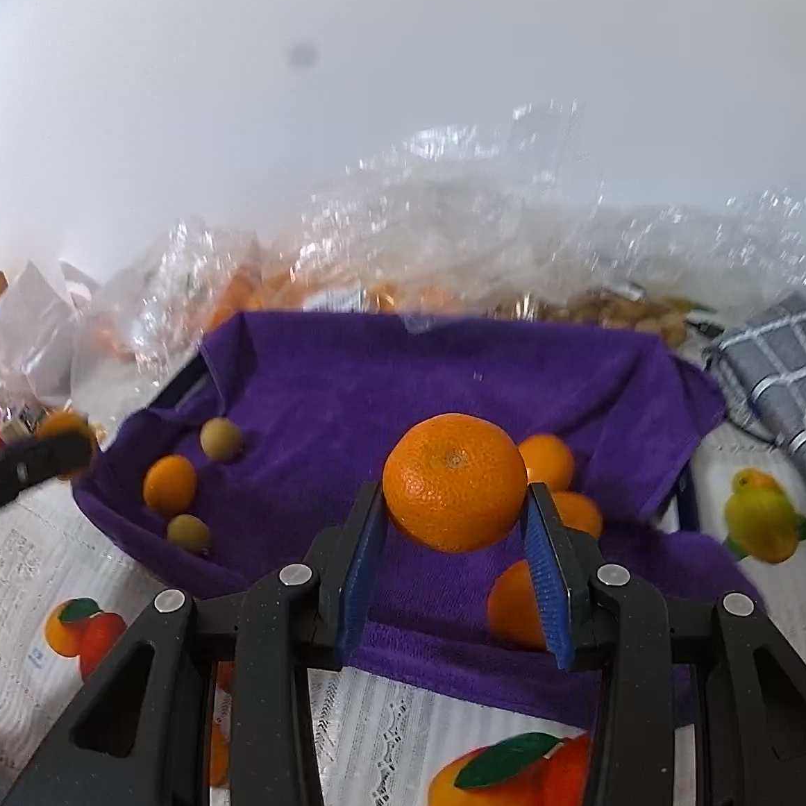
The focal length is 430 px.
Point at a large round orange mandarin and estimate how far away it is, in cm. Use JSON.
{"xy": [455, 477], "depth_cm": 10.4}
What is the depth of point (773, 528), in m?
0.17
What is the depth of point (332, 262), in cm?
31.4
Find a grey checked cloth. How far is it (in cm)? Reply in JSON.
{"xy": [767, 365], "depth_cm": 21.6}
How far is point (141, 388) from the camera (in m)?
0.32
